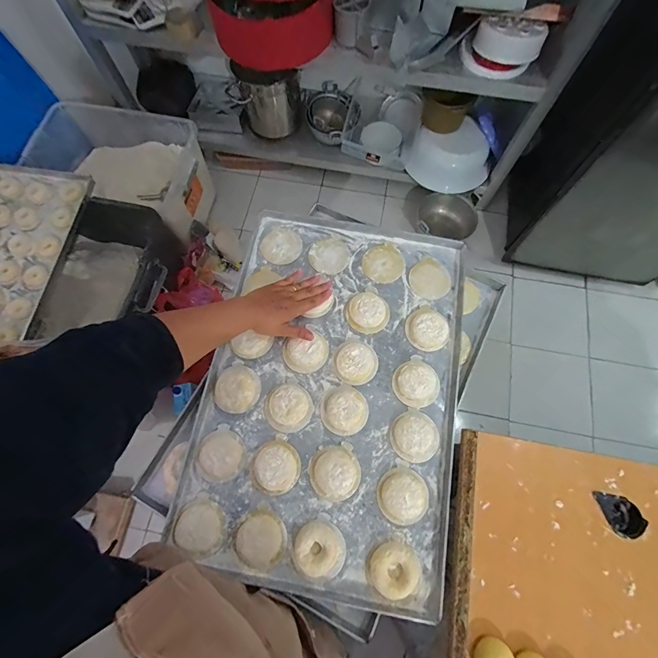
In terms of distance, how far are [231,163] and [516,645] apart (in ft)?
5.606

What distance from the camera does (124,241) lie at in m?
1.257

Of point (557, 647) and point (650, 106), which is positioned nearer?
point (557, 647)

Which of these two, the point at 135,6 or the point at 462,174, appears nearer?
the point at 135,6

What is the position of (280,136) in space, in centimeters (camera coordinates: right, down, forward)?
(-20.4, -81.5, 144.9)

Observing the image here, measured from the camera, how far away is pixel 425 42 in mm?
1011

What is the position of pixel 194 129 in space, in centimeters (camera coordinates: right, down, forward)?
(-49.5, -73.3, 125.7)

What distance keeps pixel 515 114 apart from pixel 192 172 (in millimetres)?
1172

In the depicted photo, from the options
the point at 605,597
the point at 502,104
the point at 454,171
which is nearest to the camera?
the point at 605,597

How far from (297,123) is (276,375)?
123.7cm

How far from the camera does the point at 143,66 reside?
1.279 meters

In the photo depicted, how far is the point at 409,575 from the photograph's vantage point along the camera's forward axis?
18.66 inches

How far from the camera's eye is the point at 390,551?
48.1 cm

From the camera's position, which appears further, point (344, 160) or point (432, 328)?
point (344, 160)

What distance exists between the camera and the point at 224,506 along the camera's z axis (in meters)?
0.515

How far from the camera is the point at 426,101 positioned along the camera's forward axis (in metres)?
1.277

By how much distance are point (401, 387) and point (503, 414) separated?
0.940 metres

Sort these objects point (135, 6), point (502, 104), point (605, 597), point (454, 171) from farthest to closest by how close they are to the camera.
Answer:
point (454, 171) > point (502, 104) > point (135, 6) > point (605, 597)

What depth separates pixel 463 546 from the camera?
0.501m

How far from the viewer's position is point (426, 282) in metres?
0.629

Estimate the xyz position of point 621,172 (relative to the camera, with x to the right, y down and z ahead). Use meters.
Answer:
(1.408, -0.752, 1.647)

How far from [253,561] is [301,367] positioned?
286mm

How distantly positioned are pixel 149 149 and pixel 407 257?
48.17 inches
